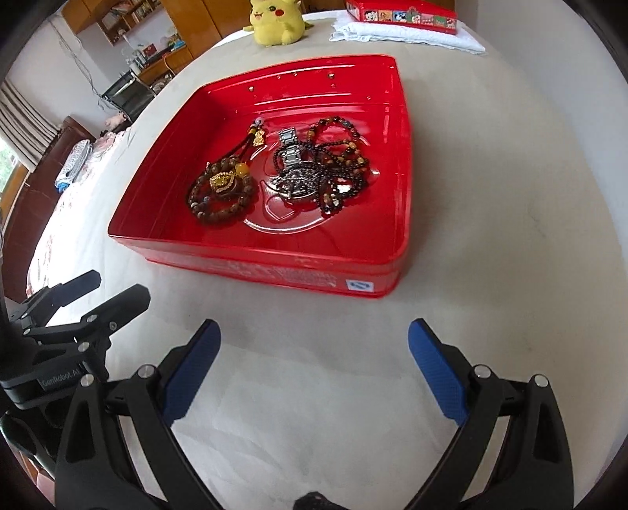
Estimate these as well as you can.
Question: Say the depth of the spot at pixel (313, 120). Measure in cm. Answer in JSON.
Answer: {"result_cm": 24.5}

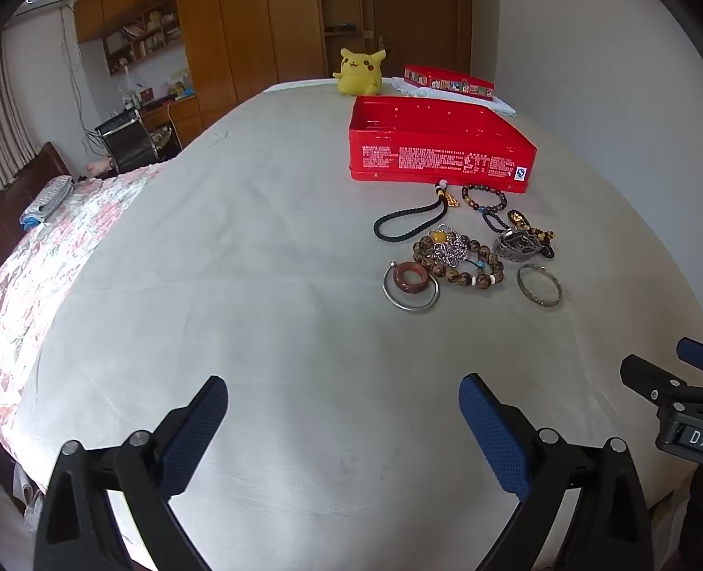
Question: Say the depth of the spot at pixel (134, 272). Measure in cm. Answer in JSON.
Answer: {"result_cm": 25.8}

